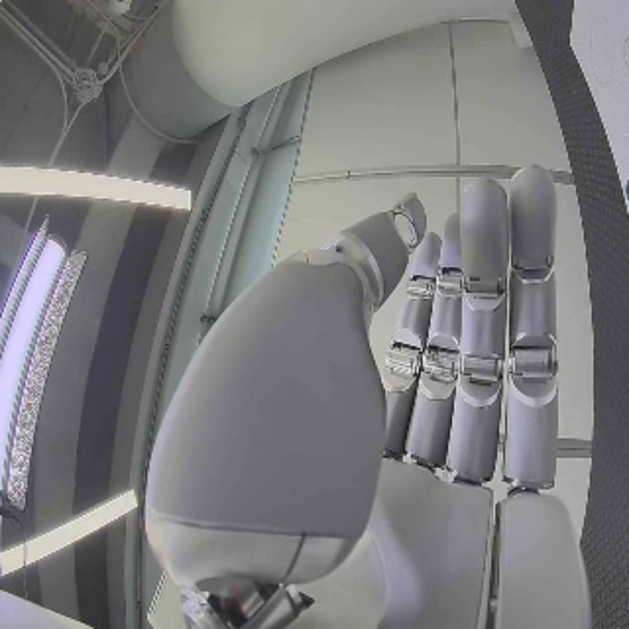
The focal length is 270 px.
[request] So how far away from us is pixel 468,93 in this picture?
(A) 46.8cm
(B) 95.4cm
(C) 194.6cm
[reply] B
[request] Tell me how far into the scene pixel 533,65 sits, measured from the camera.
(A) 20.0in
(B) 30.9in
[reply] B
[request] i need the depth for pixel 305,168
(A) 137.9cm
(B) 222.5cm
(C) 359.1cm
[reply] A
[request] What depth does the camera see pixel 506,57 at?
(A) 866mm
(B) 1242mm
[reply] A
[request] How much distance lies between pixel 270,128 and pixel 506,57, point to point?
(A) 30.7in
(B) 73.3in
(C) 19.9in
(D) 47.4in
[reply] B
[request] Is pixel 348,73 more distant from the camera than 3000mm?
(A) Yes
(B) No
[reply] B
